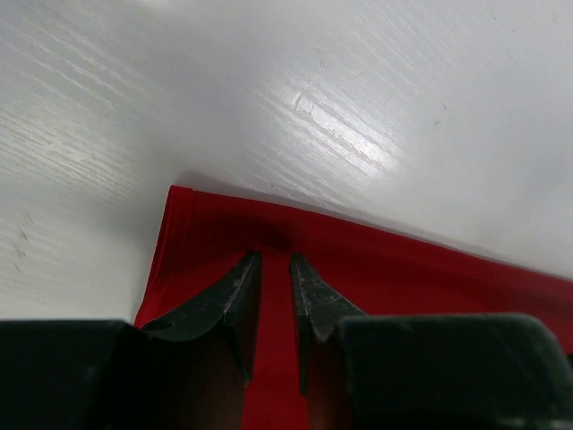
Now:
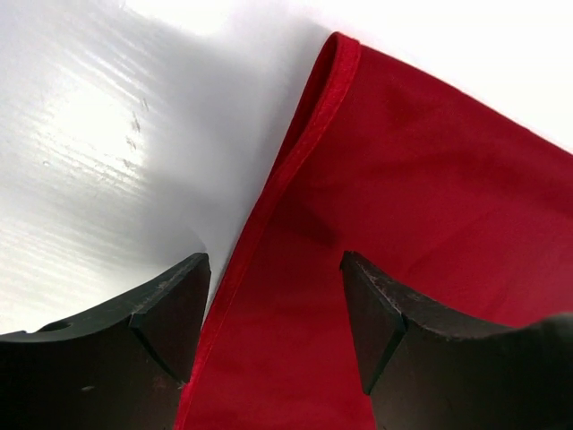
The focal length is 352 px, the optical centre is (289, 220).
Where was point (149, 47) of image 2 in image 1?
[25, 173]
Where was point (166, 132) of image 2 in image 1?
[53, 238]
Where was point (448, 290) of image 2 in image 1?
hidden
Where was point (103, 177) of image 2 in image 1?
out of view
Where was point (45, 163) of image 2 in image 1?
out of view
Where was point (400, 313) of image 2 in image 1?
on the gripper
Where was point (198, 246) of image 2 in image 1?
hidden
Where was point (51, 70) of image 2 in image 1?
out of view
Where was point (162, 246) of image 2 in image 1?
hidden
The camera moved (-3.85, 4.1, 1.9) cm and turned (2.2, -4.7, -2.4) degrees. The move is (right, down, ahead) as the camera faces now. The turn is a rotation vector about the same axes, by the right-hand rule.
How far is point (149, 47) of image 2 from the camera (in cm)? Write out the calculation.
Match in image 1: (25, 173)
Lens distortion: small
With the camera's turn undone = (25, 173) rotated by (-2.2, 4.7, 2.4) degrees = (70, 179)
Parallax in y = 179 - 47 = 132 px
Pixels from centre = 179 - 220 = -41 px
Depth = (focal length × move down - pixels from centre × move ahead) / parallax = (352 × 4.1 - (-41) × 1.9) / 132 = (1443.2 - (-77.9)) / 132 = 1521.1 / 132 = 11.5 cm
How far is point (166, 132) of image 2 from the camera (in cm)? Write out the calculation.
Match in image 1: (53, 238)
Lens distortion: small
With the camera's turn undone = (53, 238) rotated by (-2.2, 4.7, 2.4) degrees = (92, 242)
Parallax in y = 242 - 132 = 110 px
Pixels from centre = 242 - 220 = 22 px
Depth = (focal length × move down - pixels from centre × move ahead) / parallax = (352 × 4.1 - 22 × 1.9) / 110 = (1443.2 - 41.8) / 110 = 1401.4 / 110 = 12.7 cm
